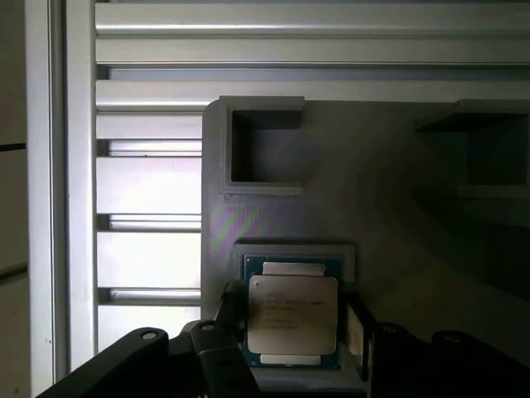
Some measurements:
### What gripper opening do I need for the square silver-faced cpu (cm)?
Close to 4.2 cm.

